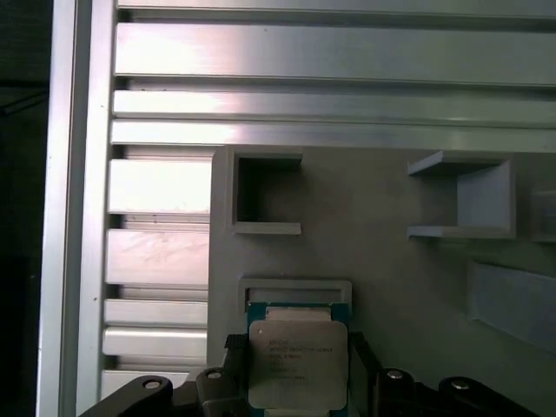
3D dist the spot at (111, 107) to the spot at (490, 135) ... 21.9 centimeters
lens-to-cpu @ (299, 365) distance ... 14.6 centimeters
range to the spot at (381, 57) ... 19.8 centimeters
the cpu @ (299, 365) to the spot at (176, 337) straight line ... 8.2 centimeters
